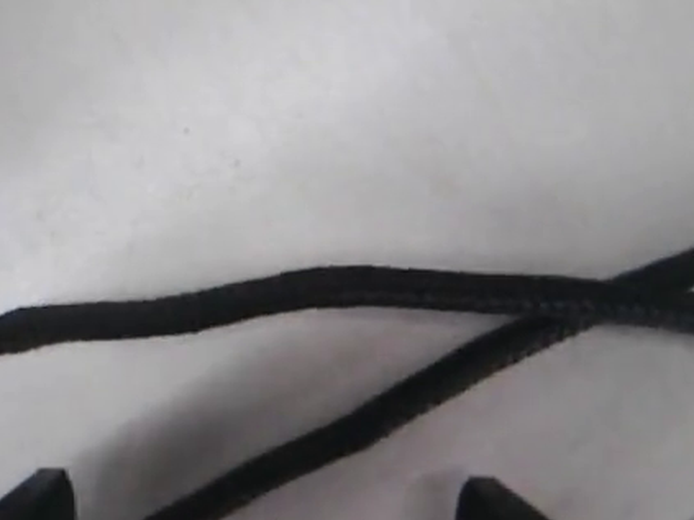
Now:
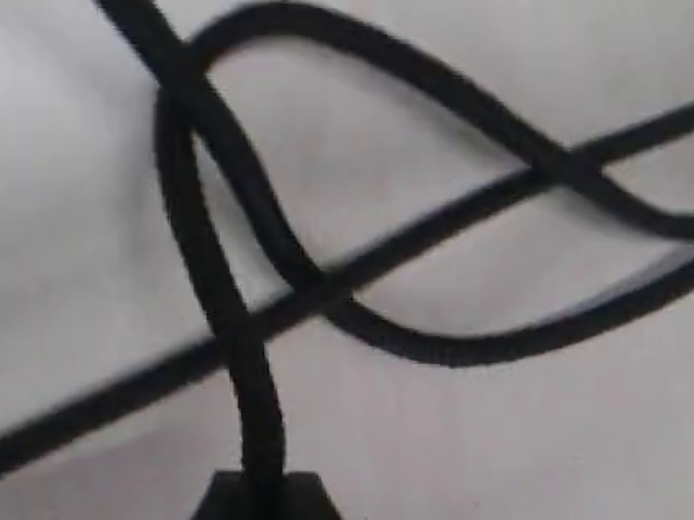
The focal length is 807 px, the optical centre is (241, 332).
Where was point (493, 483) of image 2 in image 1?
out of view
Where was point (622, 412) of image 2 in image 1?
out of view
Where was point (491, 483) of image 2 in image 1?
out of view
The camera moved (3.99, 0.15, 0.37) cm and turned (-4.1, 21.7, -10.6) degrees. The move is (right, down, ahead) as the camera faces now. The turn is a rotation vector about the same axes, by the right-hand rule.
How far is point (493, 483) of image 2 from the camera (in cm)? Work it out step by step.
Same point in image 1: out of view, so can't triangulate
Depth ≈ 19.8 cm
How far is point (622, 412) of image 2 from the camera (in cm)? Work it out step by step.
Same point in image 1: out of view, so can't triangulate
Depth ≈ 21.0 cm
